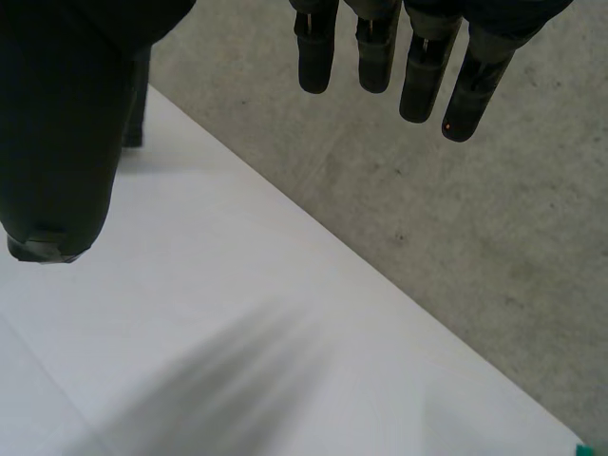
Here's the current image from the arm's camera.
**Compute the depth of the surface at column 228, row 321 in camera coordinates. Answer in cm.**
36.6

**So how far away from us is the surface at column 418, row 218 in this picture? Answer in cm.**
65.5

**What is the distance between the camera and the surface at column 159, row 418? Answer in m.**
0.251

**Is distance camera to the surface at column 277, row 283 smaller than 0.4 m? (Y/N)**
N.

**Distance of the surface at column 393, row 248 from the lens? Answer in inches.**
26.8

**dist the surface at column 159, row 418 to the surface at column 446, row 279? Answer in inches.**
20.8

